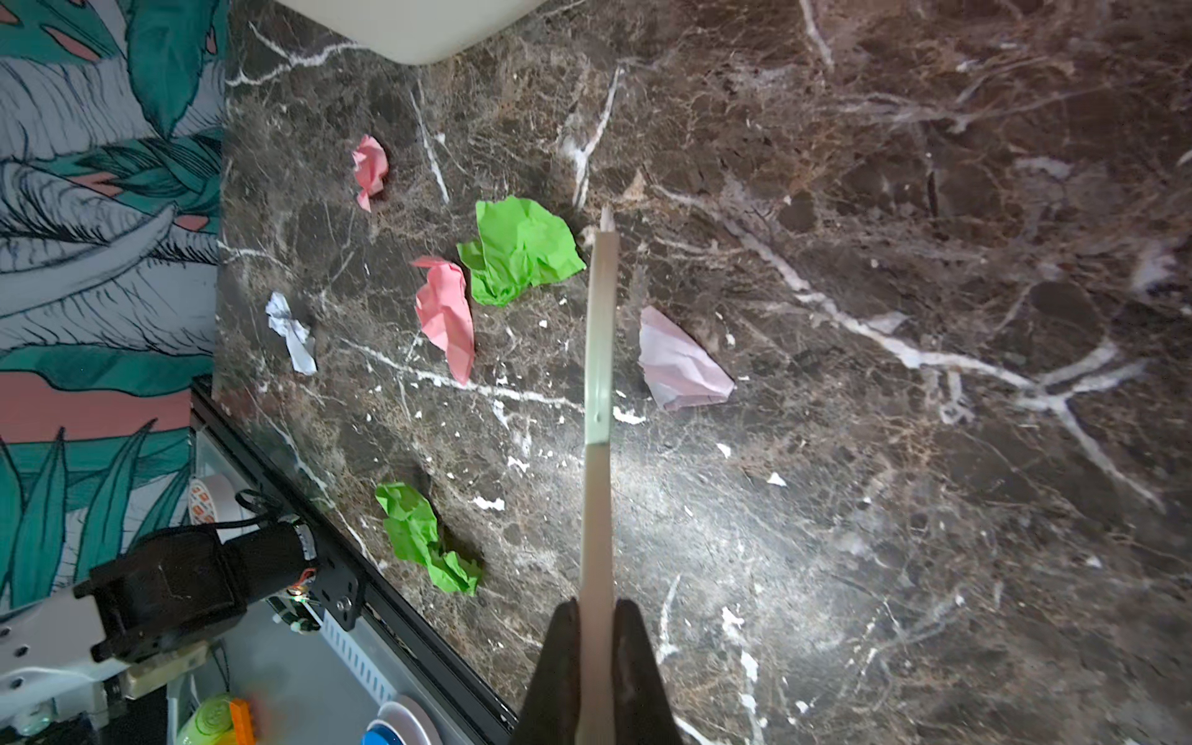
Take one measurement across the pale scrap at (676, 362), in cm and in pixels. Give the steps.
Real size ≈ 3.4 cm
Edges: (650, 389), (696, 343)
Apparent size = √((696 − 650)² + (389 − 343)²) = 65 px
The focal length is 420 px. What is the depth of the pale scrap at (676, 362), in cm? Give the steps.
Distance from the camera = focal length × real size ÷ apparent size = 420 × 3.4 ÷ 65 = 22.0 cm
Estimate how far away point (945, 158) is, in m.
0.167
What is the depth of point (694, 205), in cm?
21.8
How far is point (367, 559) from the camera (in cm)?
40.7
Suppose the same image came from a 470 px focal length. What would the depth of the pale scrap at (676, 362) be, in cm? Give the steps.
Distance from the camera = focal length × real size ÷ apparent size = 470 × 3.4 ÷ 65 = 24.6 cm
